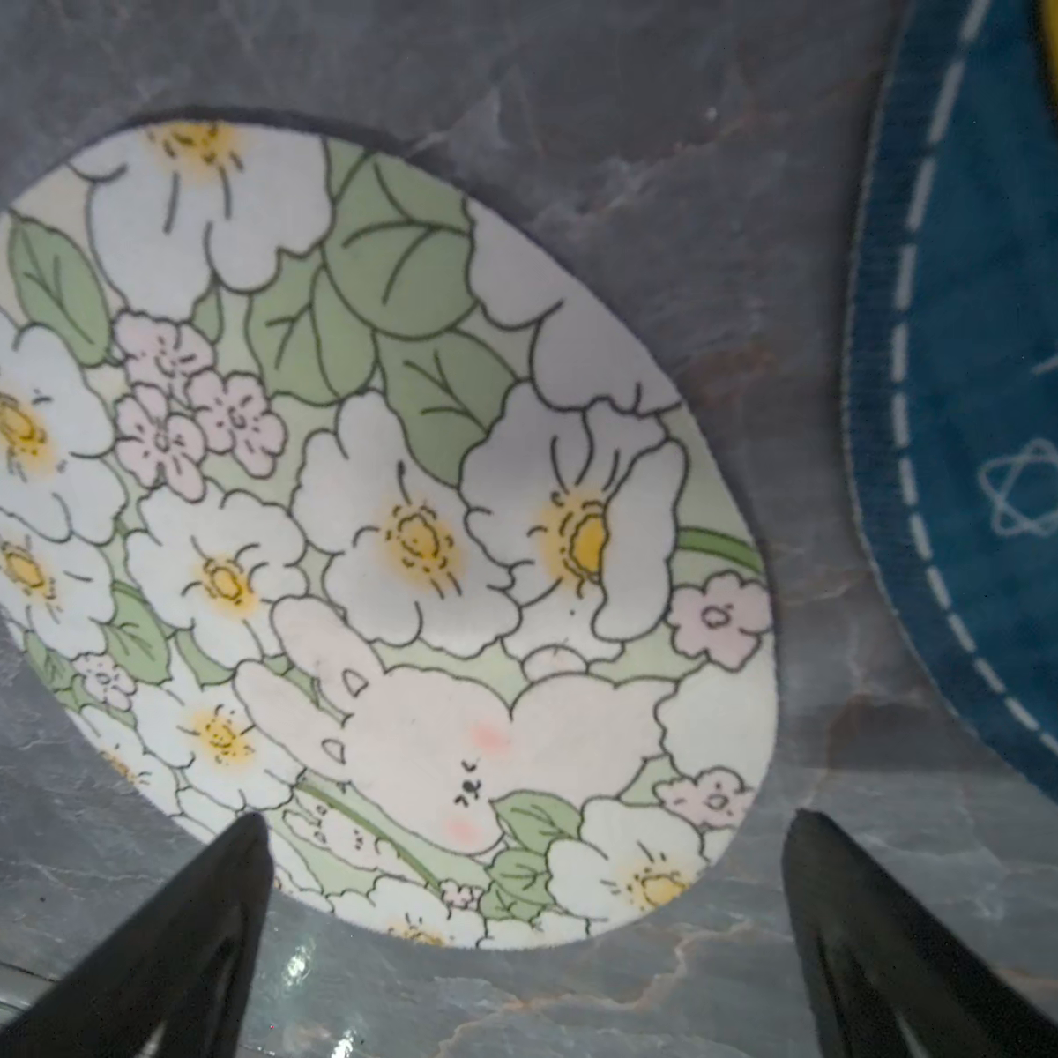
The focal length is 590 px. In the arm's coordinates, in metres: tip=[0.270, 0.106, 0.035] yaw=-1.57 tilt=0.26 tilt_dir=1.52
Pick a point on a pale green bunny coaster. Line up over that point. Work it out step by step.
Pale green bunny coaster: pixel (359, 531)
Going straight down, the gripper lands at: (555, 744)
Offset right in the image ≈ -0.037 m
Offset up in the image ≈ 0.039 m
Image right, in the arm's axes = (cos(yaw), sin(yaw)) = (cos(-1.57), sin(-1.57)) = (0.001, -1.000)
Image up, in the arm's axes = (-sin(yaw), cos(yaw)) = (1.000, 0.001)
Move = offset right × image right + offset up × image up = -0.037 × (0.001, -1.000) + 0.039 × (1.000, 0.001) = (0.039, 0.037) m
New position = tip + move = (0.270, 0.106) + (0.039, 0.037) = (0.309, 0.143) m
Distance to move = √(0.039² + 0.037²) = 0.054 m
Lined up before moving (within 0.02 m)? 0.054 ≥ 0.02, so no
